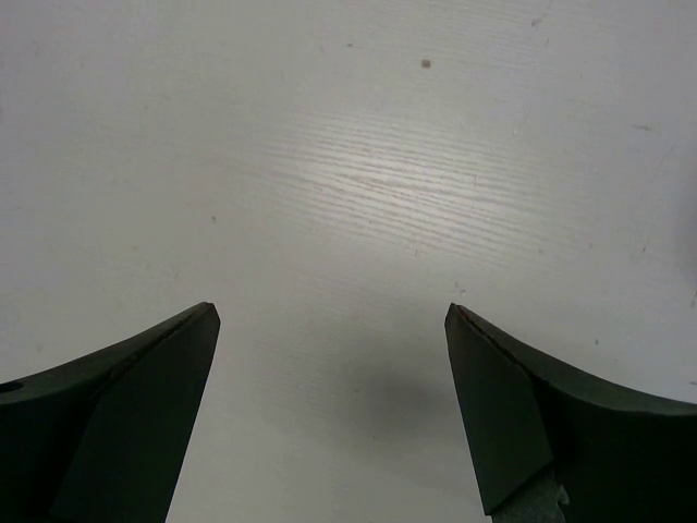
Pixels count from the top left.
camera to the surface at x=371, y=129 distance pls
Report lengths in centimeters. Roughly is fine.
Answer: About 30 cm
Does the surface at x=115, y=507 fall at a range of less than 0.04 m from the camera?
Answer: No
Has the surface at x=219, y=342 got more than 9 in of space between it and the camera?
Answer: Yes
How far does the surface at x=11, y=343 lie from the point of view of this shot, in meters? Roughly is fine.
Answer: About 0.35 m
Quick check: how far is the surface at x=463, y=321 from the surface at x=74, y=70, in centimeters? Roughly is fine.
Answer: About 37 cm
